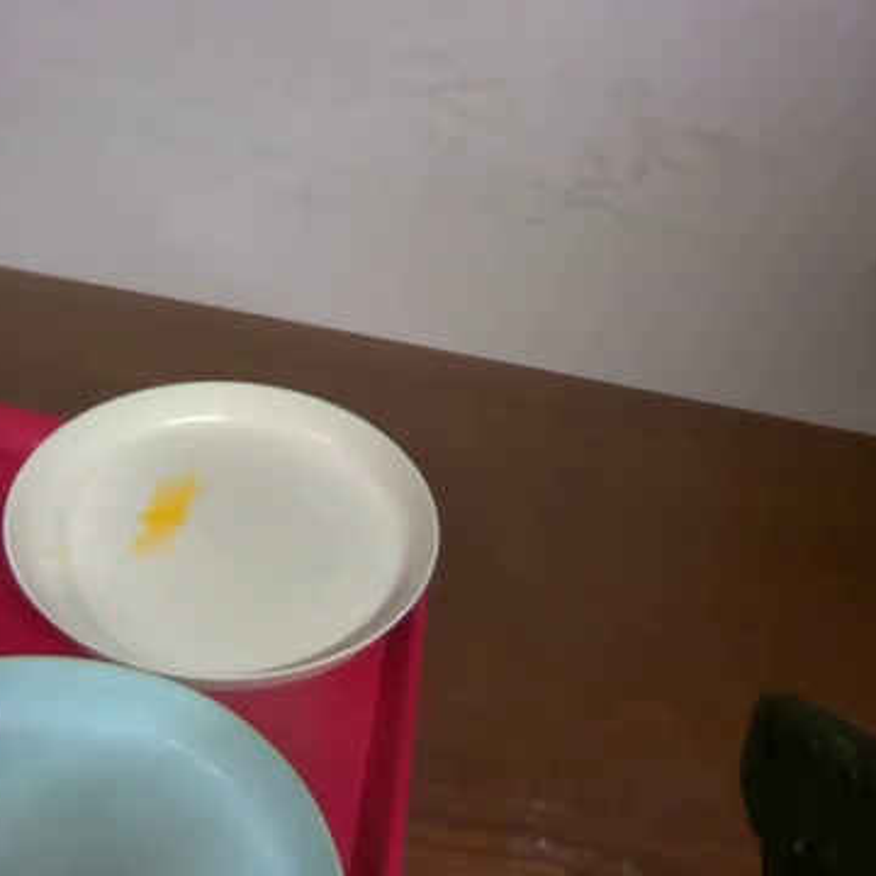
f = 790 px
### Going 7 cm along the direction the fingers point: short of the tray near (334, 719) still? Reply YES or NO.
YES

### Going 12 cm along the direction the fingers point: short of the white plate near (220, 531) still? Reply YES or NO.
YES

### Figure out whether the tray lies left or right of the hand. Tell me briefly.
Confirmed: left.

